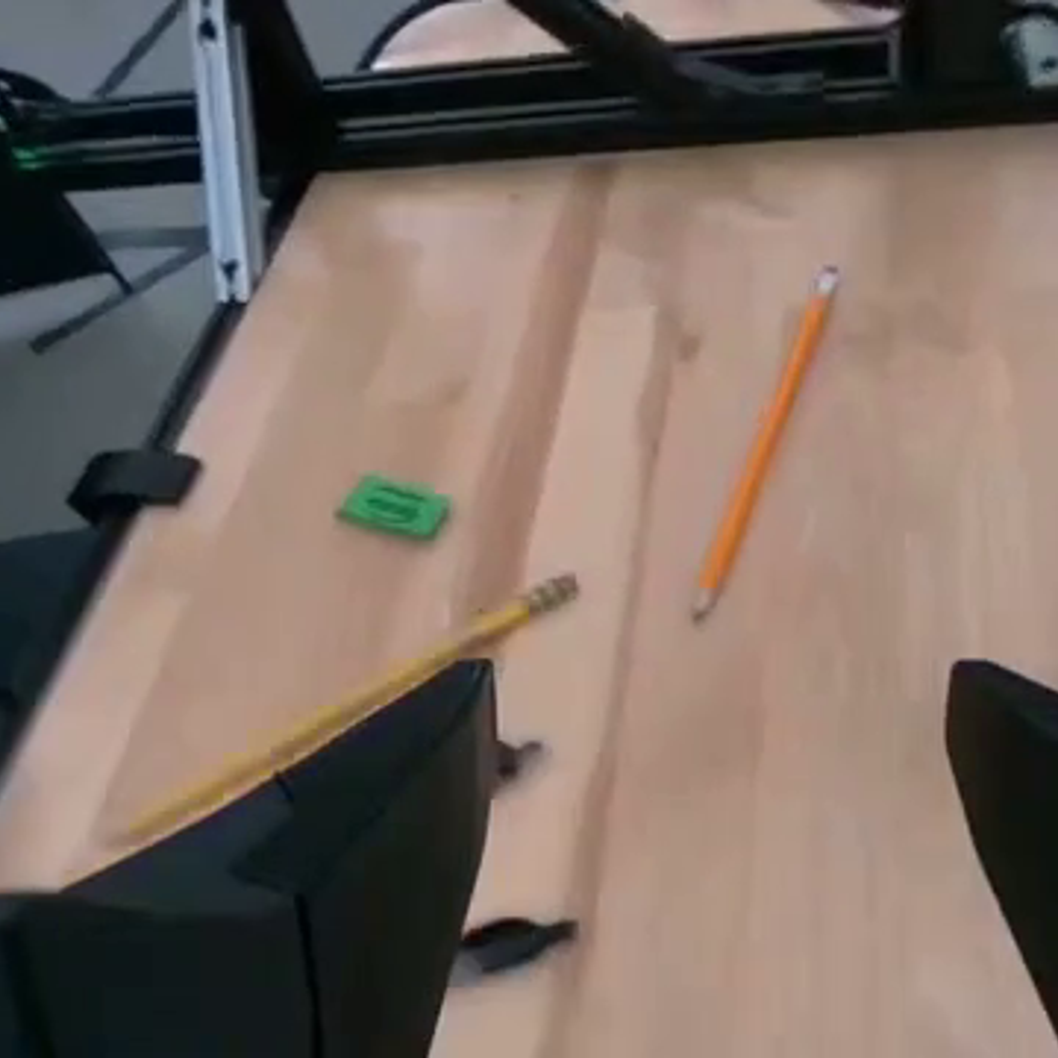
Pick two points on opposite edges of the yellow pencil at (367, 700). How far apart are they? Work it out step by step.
Physical size ≈ 18.2 cm
Edge pixels: (127, 842), (575, 578)
Size in the image = sqrt((575 - 127)^2 + (842 - 578)^2) = 520 px
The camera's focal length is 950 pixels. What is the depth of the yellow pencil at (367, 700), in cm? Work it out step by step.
Distance = focal length * physical size / size in the image = 950 * 18.2 / 520 = 33.2 cm
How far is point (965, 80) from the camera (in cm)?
46.7
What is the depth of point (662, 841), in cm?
29.9
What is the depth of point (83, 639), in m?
0.384
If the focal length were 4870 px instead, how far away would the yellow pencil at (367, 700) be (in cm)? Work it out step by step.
Distance = focal length * physical size / size in the image = 4870 * 18.2 / 520 = 170.4 cm
